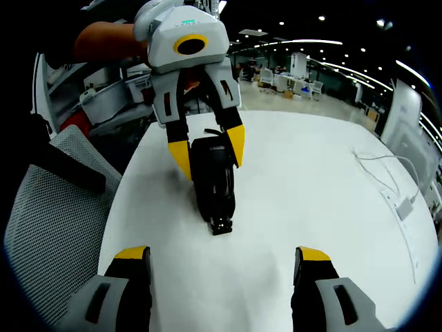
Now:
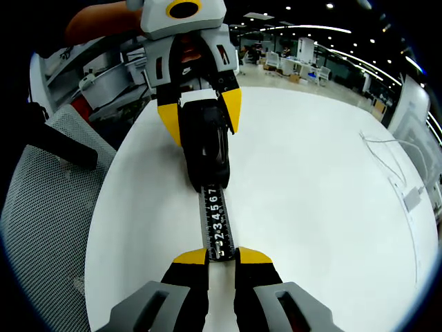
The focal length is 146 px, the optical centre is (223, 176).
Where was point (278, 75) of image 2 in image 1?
[272, 92]
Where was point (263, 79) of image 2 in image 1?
[258, 97]
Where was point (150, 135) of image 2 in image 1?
[154, 160]
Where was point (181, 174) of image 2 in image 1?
[189, 200]
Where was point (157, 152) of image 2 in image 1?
[162, 177]
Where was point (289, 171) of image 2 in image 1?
[288, 196]
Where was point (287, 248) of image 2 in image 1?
[289, 265]
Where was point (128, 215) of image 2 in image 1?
[138, 239]
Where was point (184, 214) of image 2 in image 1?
[195, 238]
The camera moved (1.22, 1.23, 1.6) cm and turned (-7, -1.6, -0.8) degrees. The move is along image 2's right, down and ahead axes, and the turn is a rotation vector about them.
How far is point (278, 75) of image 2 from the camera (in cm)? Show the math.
Match in image 1: (272, 92)
Lens distortion: too large to triangulate
Estimated depth ≈ 300.9 cm
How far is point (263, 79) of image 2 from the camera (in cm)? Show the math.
Match in image 1: (258, 97)
Lens distortion: too large to triangulate
Estimated depth ≈ 264.8 cm
